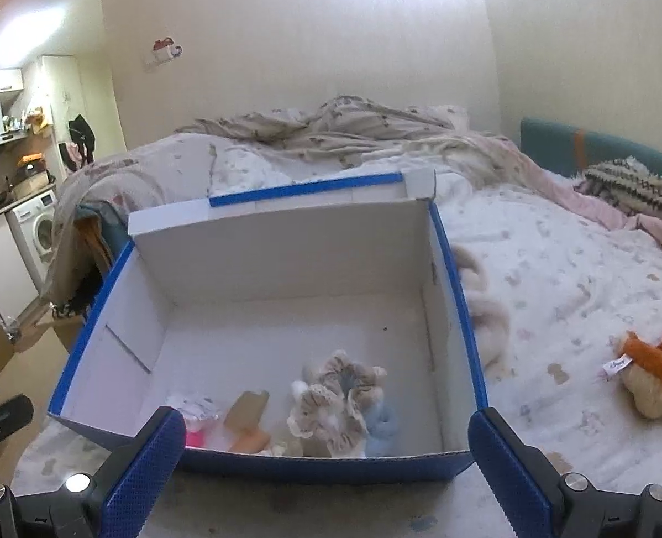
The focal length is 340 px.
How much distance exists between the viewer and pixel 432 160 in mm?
1034

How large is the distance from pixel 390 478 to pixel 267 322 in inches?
9.12

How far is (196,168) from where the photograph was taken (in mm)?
1021

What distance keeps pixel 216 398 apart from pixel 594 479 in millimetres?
373

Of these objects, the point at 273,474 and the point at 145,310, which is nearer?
the point at 273,474

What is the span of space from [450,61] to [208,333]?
6.069 feet

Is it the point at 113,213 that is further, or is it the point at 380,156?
the point at 380,156

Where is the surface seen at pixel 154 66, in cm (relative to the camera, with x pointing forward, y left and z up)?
(145.9, 95.6, 116.1)

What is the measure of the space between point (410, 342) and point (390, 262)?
0.291 feet

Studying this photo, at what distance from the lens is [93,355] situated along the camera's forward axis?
0.27 meters

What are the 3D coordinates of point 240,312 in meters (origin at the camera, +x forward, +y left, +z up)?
(0.407, 0.112, -0.052)

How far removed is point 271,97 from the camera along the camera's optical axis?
1.59 m

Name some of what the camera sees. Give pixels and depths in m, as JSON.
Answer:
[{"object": "printed bed sheet", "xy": [581, 273], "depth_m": 0.462}, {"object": "blue-edged white box", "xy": [276, 262], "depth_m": 0.375}]

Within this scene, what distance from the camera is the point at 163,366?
0.36 m

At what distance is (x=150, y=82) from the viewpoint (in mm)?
1496

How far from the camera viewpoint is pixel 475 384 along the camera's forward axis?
0.595 ft

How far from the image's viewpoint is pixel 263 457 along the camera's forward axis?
0.568ft

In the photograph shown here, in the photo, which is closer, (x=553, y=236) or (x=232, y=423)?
(x=232, y=423)
